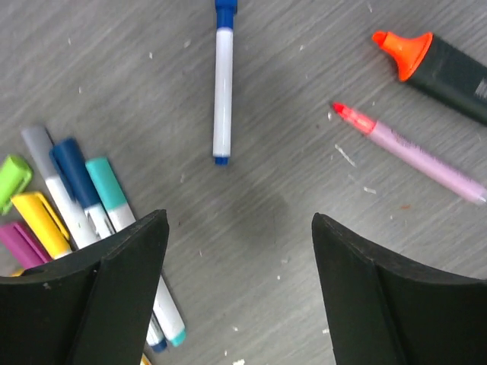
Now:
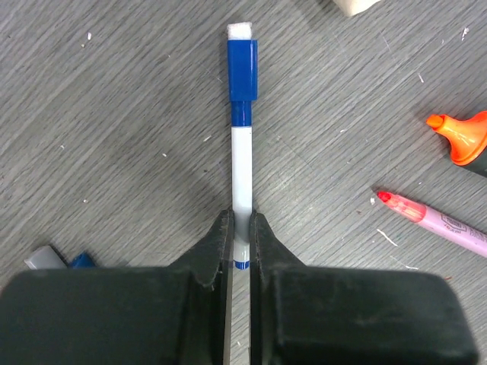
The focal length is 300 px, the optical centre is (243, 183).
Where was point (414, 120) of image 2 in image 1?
[365, 43]
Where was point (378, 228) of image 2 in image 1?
[336, 144]
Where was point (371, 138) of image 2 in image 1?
[328, 57]
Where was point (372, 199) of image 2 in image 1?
[329, 115]
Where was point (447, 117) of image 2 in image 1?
[389, 33]
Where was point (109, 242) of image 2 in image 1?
[95, 132]
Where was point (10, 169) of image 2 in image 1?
[24, 57]
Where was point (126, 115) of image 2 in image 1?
[124, 19]
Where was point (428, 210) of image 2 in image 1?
[378, 122]
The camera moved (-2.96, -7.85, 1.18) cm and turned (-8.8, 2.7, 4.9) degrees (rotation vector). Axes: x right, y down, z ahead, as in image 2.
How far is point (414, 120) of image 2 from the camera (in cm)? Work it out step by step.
Match in image 1: (365, 43)
Lens distortion: small
With the camera's turn undone = (365, 43) rotated by (8.8, -2.7, -4.9) degrees = (344, -25)
Shift in y = -25 - 120 = -145 px
Pixels from centre = -25 - 183 = -208 px
Depth = (focal length × move down - pixels from centre × move ahead) / shift = (300 × (-7.85) - (-208) × 1.18) / (-145) = (-2355 - (-245.44)) / (-145) = -2109.56 / (-145) = 14.5 cm
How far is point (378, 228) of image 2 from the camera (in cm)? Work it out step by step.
Match in image 1: (336, 144)
Lens distortion: small
With the camera's turn undone = (336, 144) rotated by (8.8, -2.7, -4.9) degrees = (318, 89)
Shift in y = 89 - 228 = -139 px
Pixels from centre = 89 - 183 = -94 px
Depth = (focal length × move down - pixels from centre × move ahead) / shift = (300 × (-7.85) - (-94) × 1.18) / (-139) = (-2355 - (-110.92)) / (-139) = -2244.08 / (-139) = 16.1 cm
